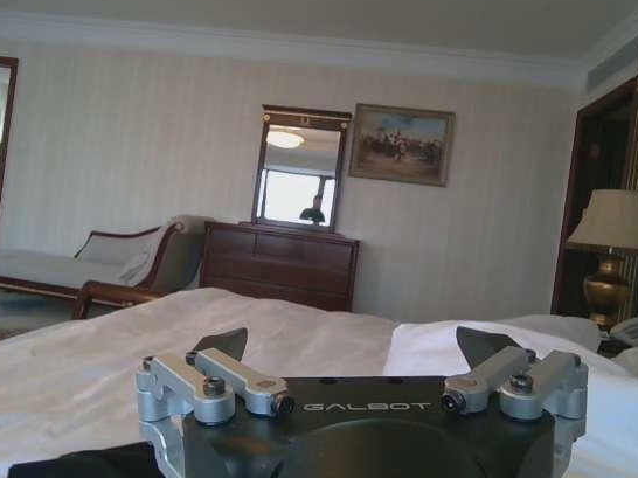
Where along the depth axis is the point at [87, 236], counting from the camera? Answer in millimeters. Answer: 3965 millimeters from the camera.
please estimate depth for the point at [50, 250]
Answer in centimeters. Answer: The camera is 400.4 centimeters from the point at [50, 250].
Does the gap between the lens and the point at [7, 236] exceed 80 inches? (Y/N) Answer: Y
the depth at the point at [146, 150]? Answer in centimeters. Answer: 390.8 centimeters, roughly.
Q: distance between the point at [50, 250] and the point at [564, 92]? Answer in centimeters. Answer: 444.5 centimeters or so.
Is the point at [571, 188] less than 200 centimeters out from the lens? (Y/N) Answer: N
